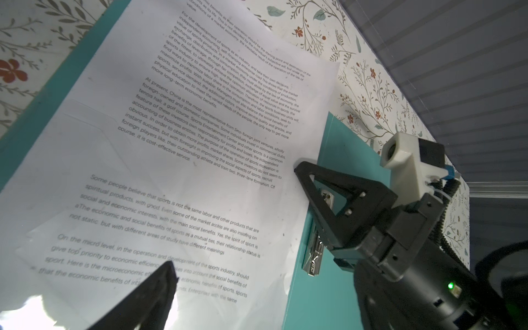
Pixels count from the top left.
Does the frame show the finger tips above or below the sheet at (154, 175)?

below

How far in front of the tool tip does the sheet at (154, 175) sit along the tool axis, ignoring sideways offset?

7.0 cm

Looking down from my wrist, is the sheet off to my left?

yes

